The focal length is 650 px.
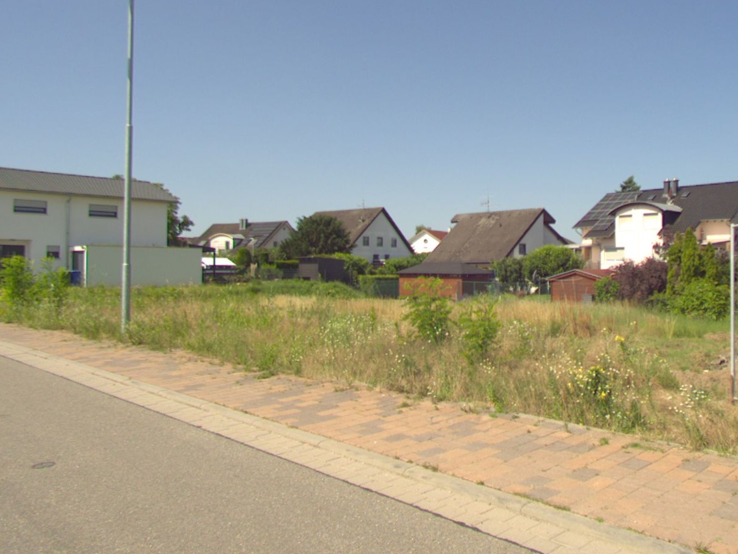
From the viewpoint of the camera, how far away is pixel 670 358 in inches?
665

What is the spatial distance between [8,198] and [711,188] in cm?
5357

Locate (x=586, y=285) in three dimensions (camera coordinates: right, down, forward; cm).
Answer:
(1300, 49, 3732)

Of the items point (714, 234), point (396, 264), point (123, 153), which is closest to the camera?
point (123, 153)

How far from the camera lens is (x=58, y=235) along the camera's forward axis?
4225cm

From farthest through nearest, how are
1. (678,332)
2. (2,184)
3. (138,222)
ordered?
(138,222) → (2,184) → (678,332)

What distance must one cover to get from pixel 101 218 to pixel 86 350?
1386 inches

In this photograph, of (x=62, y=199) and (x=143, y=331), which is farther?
(x=62, y=199)

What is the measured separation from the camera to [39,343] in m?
12.7

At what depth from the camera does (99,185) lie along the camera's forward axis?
46717mm

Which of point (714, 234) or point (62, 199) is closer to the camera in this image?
point (62, 199)

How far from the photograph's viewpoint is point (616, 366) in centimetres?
1500

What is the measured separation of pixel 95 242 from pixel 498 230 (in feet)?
138

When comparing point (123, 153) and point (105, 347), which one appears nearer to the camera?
point (105, 347)

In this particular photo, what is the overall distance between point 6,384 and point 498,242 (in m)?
63.5

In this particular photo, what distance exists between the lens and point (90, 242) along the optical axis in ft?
142

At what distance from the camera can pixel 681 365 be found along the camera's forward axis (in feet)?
52.4

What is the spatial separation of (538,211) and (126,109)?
61.6m

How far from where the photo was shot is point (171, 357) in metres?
10.3

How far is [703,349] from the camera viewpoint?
18.6 meters

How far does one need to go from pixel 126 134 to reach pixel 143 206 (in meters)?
34.7

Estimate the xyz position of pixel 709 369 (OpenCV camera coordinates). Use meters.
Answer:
(8.93, 2.37, 16.08)

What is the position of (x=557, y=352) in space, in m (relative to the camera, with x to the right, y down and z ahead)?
(2.67, 1.05, 8.97)
